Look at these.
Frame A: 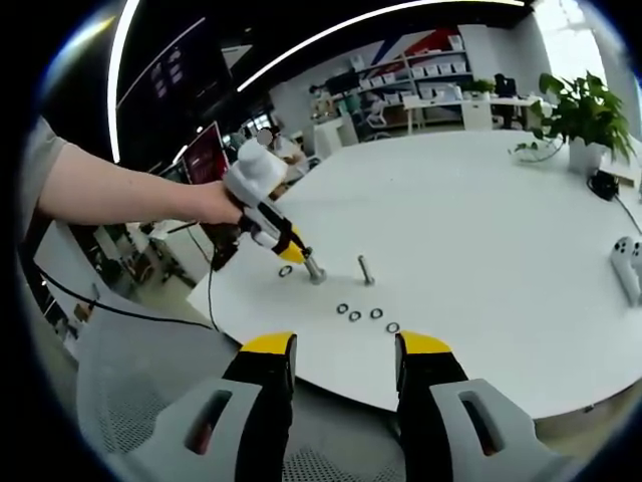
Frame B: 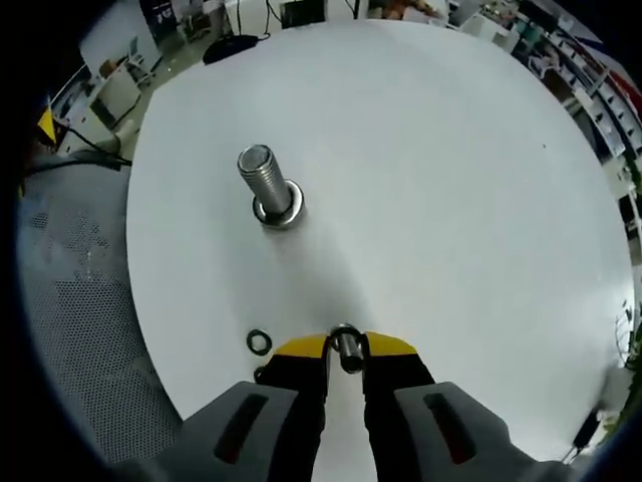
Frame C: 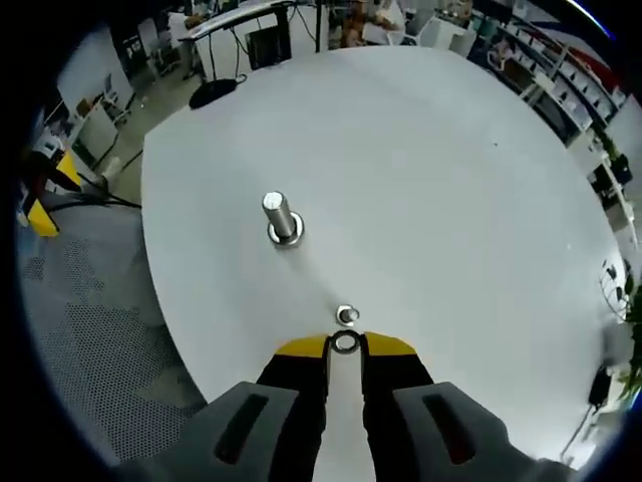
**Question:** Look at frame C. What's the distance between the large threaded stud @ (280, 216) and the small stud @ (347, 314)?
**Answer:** 106 millimetres

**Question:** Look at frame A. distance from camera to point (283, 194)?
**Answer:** 886 millimetres

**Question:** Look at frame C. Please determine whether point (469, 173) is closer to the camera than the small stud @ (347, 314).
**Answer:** no

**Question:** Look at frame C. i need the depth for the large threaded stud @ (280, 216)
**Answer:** 167 millimetres

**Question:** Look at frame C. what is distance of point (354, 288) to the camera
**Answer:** 200 millimetres

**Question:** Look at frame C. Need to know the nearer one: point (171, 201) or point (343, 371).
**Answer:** point (343, 371)

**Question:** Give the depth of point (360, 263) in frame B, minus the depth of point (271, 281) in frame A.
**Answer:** -299 millimetres

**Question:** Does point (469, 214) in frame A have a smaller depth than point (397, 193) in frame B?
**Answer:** no

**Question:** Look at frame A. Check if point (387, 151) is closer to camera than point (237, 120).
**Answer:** yes

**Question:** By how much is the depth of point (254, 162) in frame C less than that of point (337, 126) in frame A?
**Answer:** 3187 millimetres

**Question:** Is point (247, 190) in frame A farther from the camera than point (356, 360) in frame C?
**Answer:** yes

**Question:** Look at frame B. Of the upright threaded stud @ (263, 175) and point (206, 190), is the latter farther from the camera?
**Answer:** yes

